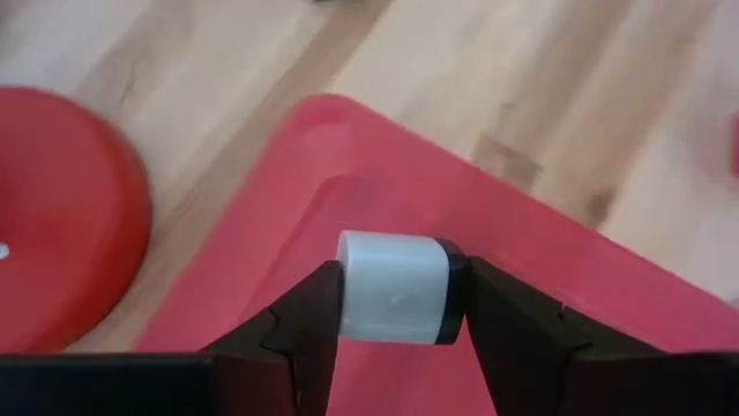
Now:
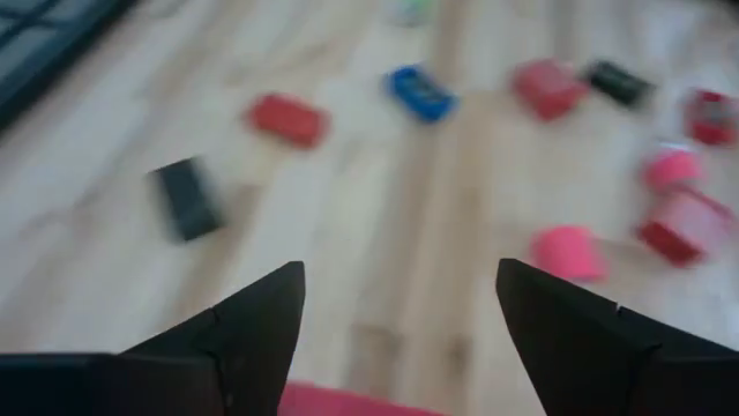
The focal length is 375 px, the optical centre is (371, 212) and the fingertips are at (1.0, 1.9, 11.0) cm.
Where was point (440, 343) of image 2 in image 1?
[579, 189]
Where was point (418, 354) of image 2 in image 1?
[550, 191]
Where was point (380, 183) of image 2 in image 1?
out of view
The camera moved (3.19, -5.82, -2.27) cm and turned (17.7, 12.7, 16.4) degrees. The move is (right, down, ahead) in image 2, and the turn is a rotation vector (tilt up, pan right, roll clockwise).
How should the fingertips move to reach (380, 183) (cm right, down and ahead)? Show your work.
Same point in image 1: out of view, so can't triangulate
Depth: about 32.6 cm
Right of the camera = (x - centre x) * depth / focal length = (380 - 371) * 32.6 / 375 = 0.8 cm
Down from the camera = (y - centre y) * depth / focal length = (183 - 212) * 32.6 / 375 = -2.5 cm
From the fingertips = (right, down, depth) - fingertips = (0.8, -2.5, 32.6) - (1.0, 1.9, 11.0) = (-0.2, -4.4, 21.6) cm
Between the fingers? no
